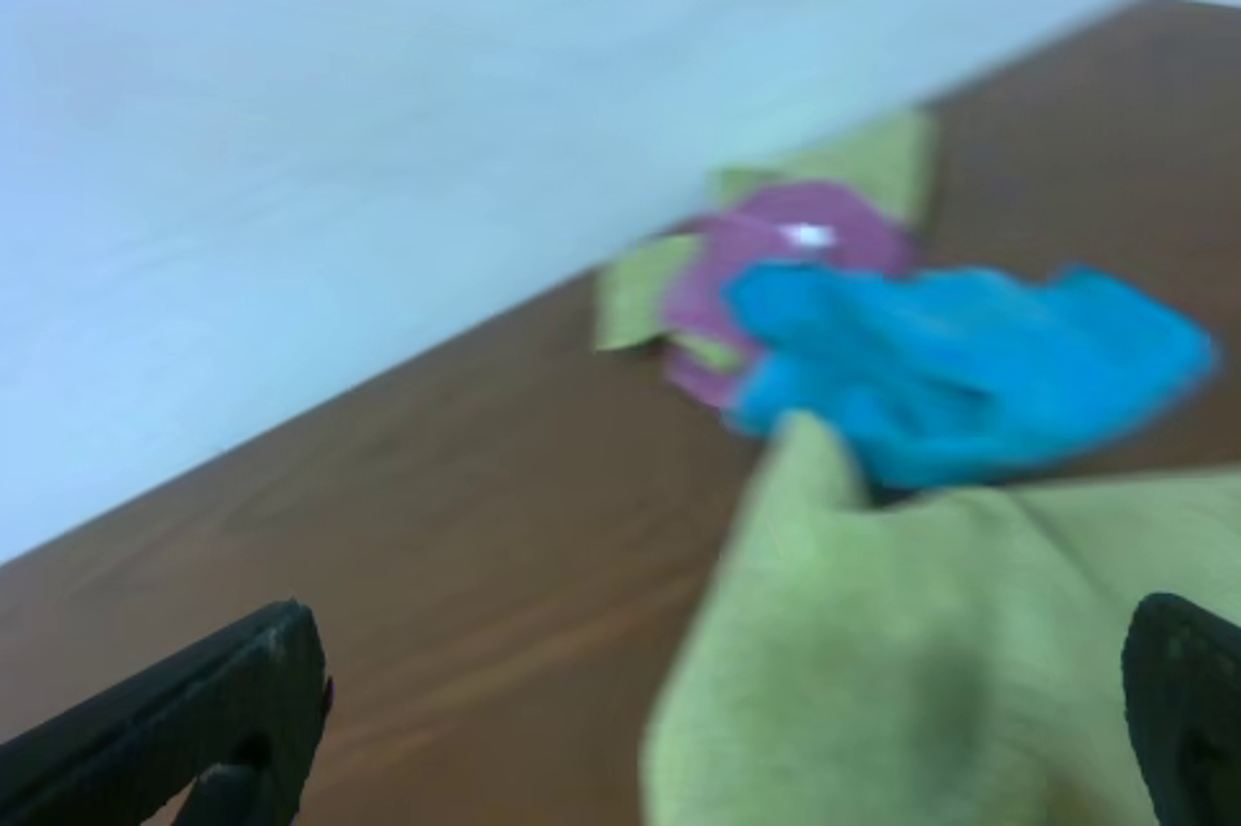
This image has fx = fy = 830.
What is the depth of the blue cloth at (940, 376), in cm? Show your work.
Real size ≈ 19.7 cm
Opposite edges: (751, 373), (1199, 382)
Size in pixels = √((1199 − 751)² + (382 − 373)²) = 448 px
Distance = focal length × real size ÷ size in pixels = 830 × 19.7 ÷ 448 = 36.5 cm
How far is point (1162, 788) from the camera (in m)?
0.088
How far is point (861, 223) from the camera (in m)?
0.480
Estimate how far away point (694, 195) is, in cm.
66.0
